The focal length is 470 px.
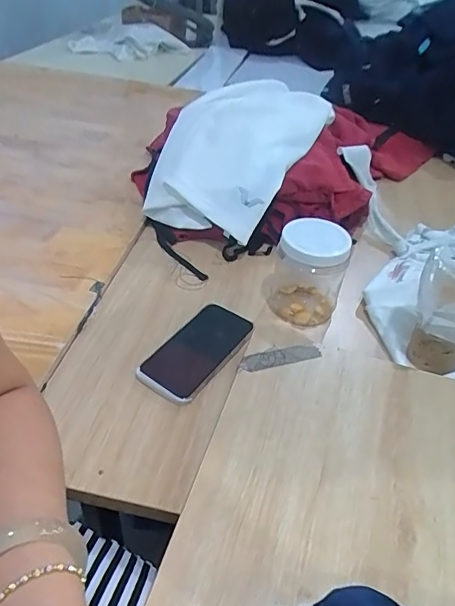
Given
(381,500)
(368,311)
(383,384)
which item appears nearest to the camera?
(381,500)

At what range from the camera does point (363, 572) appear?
0.385m

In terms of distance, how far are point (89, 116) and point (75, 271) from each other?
0.604 m

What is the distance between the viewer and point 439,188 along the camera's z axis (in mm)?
1057

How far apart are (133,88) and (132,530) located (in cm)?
118.0

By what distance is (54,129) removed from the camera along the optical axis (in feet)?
3.473

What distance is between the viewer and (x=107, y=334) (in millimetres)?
603

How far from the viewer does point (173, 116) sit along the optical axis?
2.859 ft

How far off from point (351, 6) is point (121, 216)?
4.012 ft

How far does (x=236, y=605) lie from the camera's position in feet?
1.165

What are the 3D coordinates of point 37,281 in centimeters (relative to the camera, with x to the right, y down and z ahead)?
(-27.3, -3.1, 67.0)

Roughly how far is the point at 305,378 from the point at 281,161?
36.2cm

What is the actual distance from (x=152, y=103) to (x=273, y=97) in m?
0.514

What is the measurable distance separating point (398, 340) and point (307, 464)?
273 millimetres

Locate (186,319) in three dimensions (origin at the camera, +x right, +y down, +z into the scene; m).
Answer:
(-0.056, 0.023, 0.642)

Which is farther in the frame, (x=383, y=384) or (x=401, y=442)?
(x=383, y=384)

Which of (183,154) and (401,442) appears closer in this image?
(401,442)

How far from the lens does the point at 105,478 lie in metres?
0.468

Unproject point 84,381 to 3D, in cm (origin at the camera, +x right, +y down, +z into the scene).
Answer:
(-17.9, 9.8, 58.5)

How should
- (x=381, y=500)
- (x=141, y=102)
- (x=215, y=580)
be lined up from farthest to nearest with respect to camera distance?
(x=141, y=102)
(x=381, y=500)
(x=215, y=580)

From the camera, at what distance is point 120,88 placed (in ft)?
4.295

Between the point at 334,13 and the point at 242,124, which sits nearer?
the point at 242,124

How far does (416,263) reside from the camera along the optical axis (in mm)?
741
